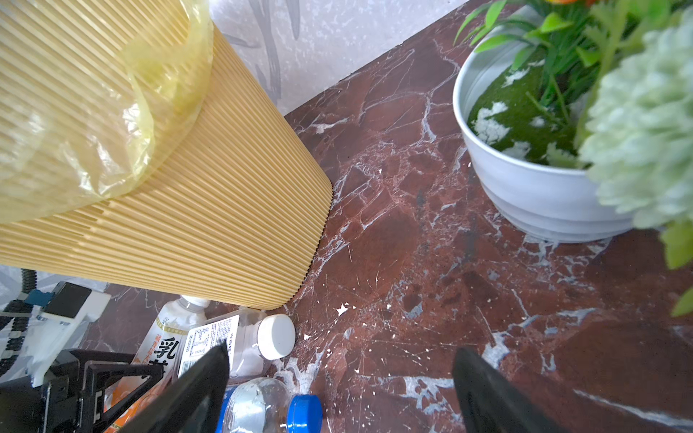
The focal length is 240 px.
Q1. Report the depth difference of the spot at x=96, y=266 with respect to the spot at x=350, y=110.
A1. -24.6 centimetres

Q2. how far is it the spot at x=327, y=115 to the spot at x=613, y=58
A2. 38.3 centimetres

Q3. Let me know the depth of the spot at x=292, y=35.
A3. 42.9 centimetres

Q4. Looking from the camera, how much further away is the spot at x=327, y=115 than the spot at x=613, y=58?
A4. 34.5 centimetres

